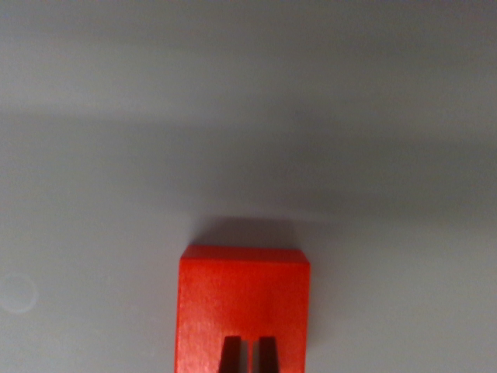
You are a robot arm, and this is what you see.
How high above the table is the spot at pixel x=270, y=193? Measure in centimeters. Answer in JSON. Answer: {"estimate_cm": 0.0}
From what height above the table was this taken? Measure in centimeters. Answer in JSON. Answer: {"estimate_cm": 17.4}
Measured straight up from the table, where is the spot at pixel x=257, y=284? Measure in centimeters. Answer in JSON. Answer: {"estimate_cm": 2.0}
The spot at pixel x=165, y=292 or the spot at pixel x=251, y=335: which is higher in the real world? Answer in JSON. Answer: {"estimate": "spot at pixel x=251, y=335"}
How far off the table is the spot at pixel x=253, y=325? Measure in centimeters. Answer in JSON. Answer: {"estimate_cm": 2.0}
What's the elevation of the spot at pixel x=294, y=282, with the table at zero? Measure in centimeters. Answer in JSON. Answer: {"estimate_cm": 1.9}
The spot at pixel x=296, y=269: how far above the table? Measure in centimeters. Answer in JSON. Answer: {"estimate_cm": 1.9}
